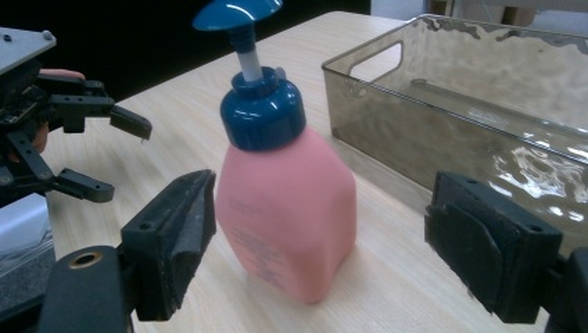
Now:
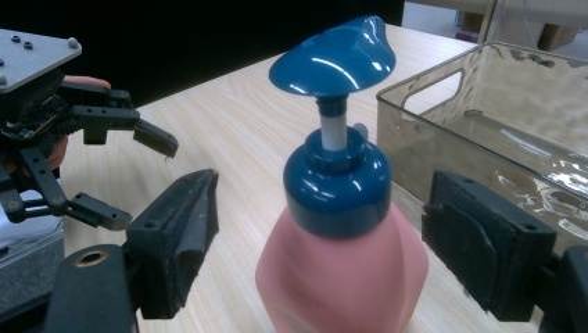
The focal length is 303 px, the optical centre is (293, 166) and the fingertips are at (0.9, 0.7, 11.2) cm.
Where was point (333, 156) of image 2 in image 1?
[253, 84]
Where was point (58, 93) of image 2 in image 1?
[36, 84]
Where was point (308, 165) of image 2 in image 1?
[237, 99]
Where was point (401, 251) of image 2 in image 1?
[318, 164]
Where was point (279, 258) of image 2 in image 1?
[228, 184]
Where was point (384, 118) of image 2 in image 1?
[332, 88]
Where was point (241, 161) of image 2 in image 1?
[212, 140]
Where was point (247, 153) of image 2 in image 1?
[217, 134]
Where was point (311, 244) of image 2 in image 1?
[248, 162]
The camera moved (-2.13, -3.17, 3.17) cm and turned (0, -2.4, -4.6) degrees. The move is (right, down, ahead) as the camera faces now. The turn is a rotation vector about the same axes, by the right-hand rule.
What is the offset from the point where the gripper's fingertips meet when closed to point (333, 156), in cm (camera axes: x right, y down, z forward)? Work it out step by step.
Same point in image 1: (253, 84)
Lens distortion: small
With the camera's turn undone = (253, 84) rotated by (0, 2.4, 4.6) degrees = (272, 82)
Disparity in y = 82 − 156 = -74 px
Pixels from centre = 82 − 166 = -84 px
Depth = (focal length × move down − pixels from centre × move ahead) ÷ disparity = (303 × (-3.17) − (-84) × 3.17) ÷ (-74) = (-960.51 − (-266.28)) ÷ (-74) = -694.23 ÷ (-74) = 9.4 cm
Right of the camera = (x − centre x) × depth ÷ focal length = (333 − 293) × 9.4 ÷ 303 = 1.2 cm
Down from the camera = (y − centre y) × depth ÷ focal length = (156 − 166) × 9.4 ÷ 303 = -0.3 cm
Offset = (right, down, depth) − fingertips = (1.2, -0.3, 9.4) − (0.9, 0.7, 11.2) = (0.3, -1.0, -1.8) cm
Would the fingertips close on that exact spot? maybe
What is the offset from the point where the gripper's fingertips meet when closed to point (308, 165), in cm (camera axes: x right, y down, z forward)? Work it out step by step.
Same point in image 1: (237, 99)
Lens distortion: small
With the camera's turn undone = (237, 99) rotated by (0, 2.4, 4.6) degrees = (256, 96)
Disparity in y = 96 − 165 = -69 px
Pixels from centre = 96 − 166 = -70 px
Depth = (focal length × move down − pixels from centre × move ahead) ÷ disparity = (303 × (-3.17) − (-70) × 3.17) ÷ (-69) = (-960.51 − (-221.9)) ÷ (-69) = -738.61 ÷ (-69) = 10.7 cm
Right of the camera = (x − centre x) × depth ÷ focal length = (308 − 293) × 10.7 ÷ 303 = 0.5 cm
Down from the camera = (y − centre y) × depth ÷ focal length = (165 − 166) × 10.7 ÷ 303 = 0.0 cm
Offset = (right, down, depth) − fingertips = (0.5, 0.0, 10.7) − (0.9, 0.7, 11.2) = (-0.4, -0.7, -0.5) cm
Would the fingertips close on that exact spot? yes
